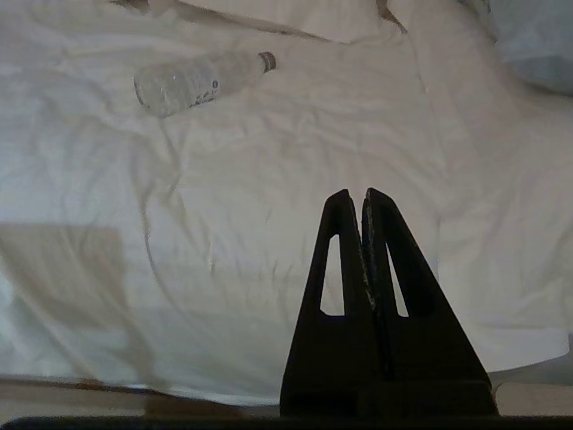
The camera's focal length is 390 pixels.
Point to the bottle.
(200, 80)

